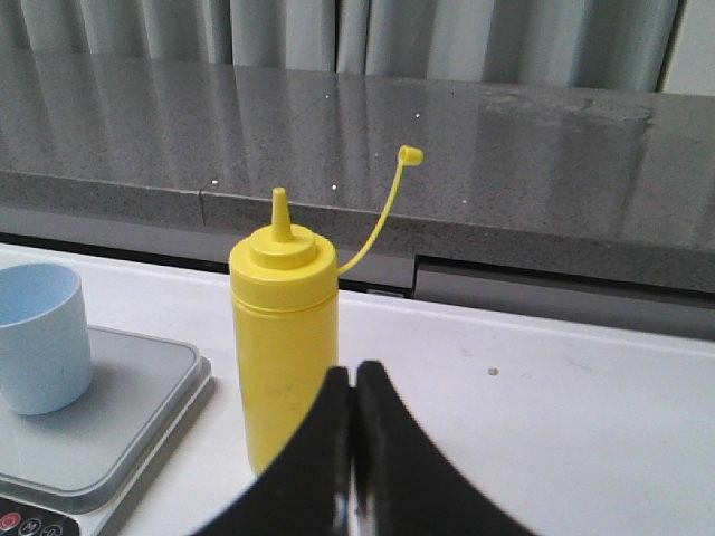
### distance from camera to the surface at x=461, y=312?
21.8 in

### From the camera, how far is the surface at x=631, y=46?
38.9 in

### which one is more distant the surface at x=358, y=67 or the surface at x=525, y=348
The surface at x=358, y=67

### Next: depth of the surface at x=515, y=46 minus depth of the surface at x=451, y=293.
18.7 in

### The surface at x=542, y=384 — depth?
18.2 in

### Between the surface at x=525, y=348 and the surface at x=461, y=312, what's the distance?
3.0 in

